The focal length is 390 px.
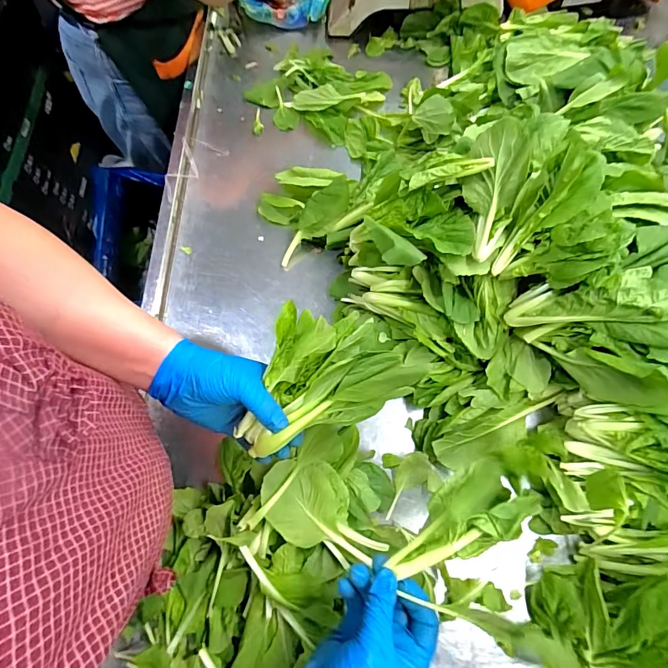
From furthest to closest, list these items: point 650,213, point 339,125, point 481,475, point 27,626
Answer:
point 339,125, point 650,213, point 481,475, point 27,626

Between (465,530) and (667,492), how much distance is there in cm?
24.1

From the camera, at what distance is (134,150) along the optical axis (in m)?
0.874

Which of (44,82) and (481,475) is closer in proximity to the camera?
(481,475)

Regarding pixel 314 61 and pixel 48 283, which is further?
pixel 314 61

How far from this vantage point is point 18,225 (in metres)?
0.324

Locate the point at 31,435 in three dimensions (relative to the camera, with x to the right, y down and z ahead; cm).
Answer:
(-17.2, 5.8, 22.4)

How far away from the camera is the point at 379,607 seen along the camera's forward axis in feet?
1.035

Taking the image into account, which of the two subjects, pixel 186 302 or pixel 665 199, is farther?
pixel 186 302

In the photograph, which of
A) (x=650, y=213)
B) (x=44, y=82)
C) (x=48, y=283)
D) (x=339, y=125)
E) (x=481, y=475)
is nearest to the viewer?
(x=48, y=283)

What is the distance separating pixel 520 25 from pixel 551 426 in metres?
0.677

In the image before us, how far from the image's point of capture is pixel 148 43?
0.658 meters

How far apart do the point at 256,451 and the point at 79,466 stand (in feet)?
0.466

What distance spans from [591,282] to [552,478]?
23.2cm

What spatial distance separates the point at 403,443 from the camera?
0.503m

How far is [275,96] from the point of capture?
679 millimetres

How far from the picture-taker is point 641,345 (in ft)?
1.284

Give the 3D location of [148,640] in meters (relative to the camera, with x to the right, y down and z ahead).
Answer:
(-0.201, 0.333, 0.427)

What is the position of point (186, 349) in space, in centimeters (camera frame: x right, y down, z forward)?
(-13.7, 1.4, 36.7)

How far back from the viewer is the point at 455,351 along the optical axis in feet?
1.628

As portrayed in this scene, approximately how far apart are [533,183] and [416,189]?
114 mm

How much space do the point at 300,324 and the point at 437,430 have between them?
0.211 m

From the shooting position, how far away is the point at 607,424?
0.434 metres
